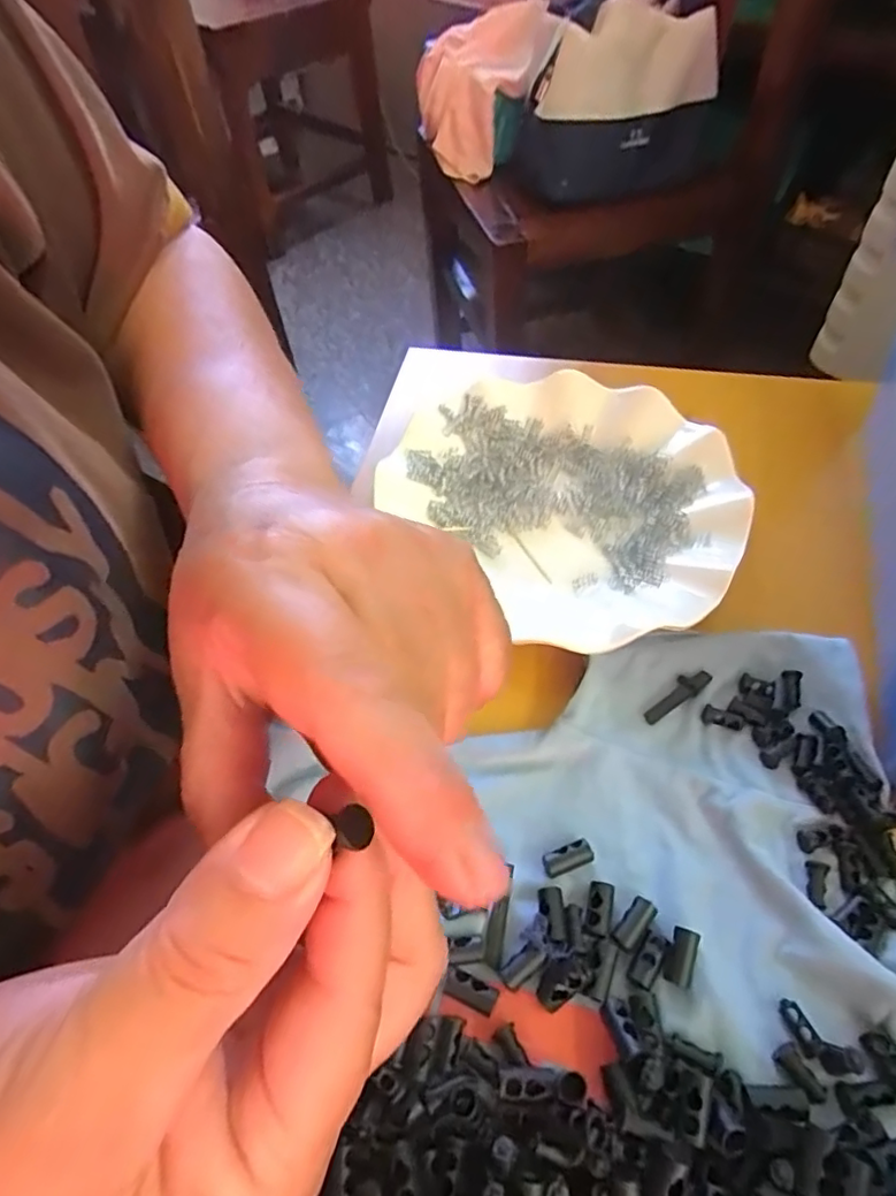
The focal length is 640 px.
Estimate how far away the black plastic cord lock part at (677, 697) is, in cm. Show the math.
Opposite edges: (643, 717), (709, 673)
Real span ~ 3.5 cm
Apparent span = sqrt((709 - 643)**2 + (717 - 673)**2) = 79 px
Distance from the camera = focal length * real span / apparent span = 640 * 3.5 / 79 = 28.4 cm
